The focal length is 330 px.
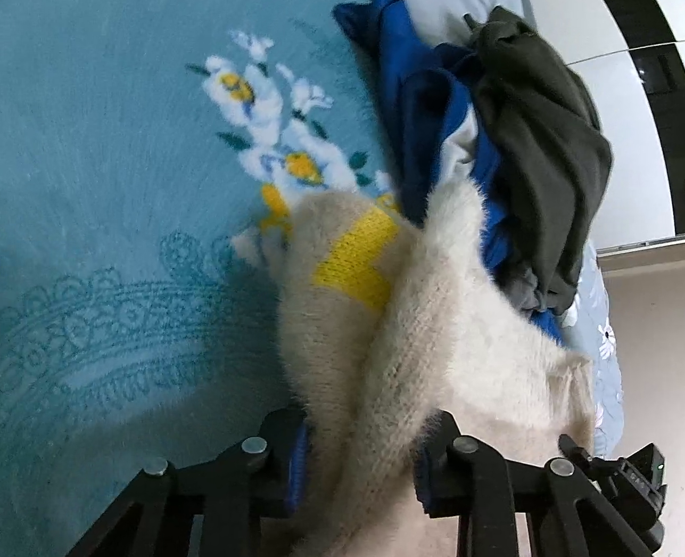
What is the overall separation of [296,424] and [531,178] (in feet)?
0.720

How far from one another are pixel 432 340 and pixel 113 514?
9.7 centimetres

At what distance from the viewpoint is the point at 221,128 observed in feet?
0.474

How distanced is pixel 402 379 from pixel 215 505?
59 mm

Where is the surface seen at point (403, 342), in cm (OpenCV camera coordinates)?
(1.7, 1.8, 9.1)

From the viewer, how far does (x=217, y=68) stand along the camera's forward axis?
148mm

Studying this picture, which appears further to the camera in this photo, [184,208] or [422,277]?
[184,208]

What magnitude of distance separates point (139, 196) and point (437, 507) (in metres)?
0.149

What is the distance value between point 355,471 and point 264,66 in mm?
211

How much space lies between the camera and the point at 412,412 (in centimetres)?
8.3

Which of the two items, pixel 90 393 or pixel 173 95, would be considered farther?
pixel 173 95

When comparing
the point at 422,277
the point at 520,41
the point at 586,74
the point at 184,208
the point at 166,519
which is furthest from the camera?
the point at 586,74

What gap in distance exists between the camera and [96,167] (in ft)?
0.343

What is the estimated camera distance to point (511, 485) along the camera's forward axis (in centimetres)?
5.7

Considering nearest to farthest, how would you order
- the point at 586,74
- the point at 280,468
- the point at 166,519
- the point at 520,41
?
the point at 166,519 → the point at 280,468 → the point at 520,41 → the point at 586,74

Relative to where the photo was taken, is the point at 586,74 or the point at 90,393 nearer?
the point at 90,393

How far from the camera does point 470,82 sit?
0.206 meters

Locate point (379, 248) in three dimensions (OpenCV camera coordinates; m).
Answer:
(0.013, -0.010, 0.113)

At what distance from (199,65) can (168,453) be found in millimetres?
189

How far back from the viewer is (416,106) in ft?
0.632

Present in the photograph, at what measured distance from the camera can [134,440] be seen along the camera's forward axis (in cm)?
9.6

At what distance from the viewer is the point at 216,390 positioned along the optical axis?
12.3 centimetres

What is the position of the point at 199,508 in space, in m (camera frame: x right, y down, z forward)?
(-0.036, 0.056, 0.061)
